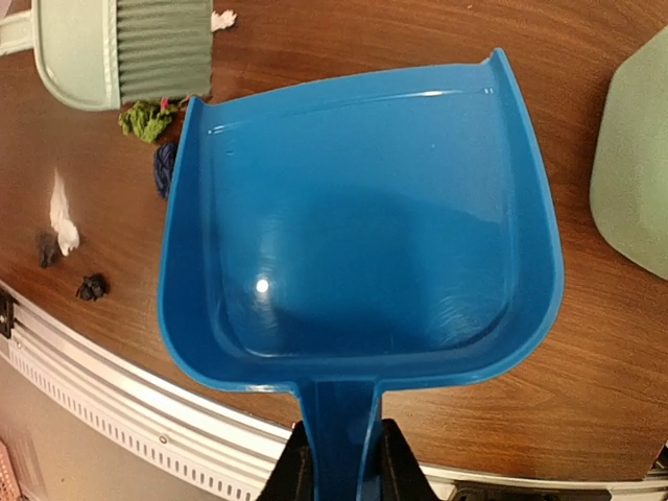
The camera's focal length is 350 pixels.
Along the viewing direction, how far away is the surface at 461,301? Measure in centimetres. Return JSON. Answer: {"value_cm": 10.0}
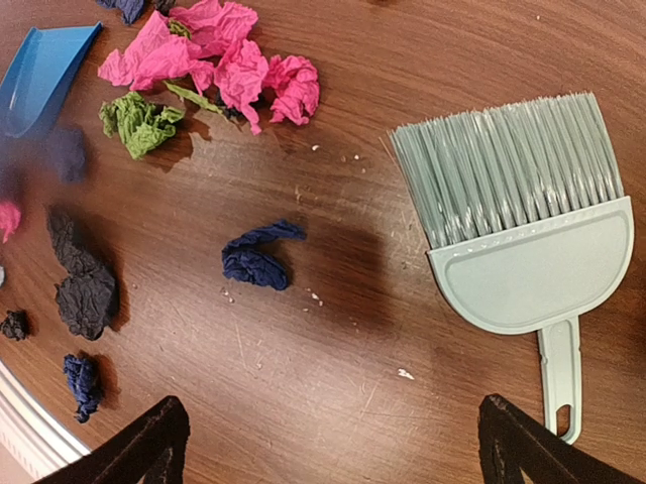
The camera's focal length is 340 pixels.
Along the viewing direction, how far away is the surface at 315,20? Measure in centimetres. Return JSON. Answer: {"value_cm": 17.3}
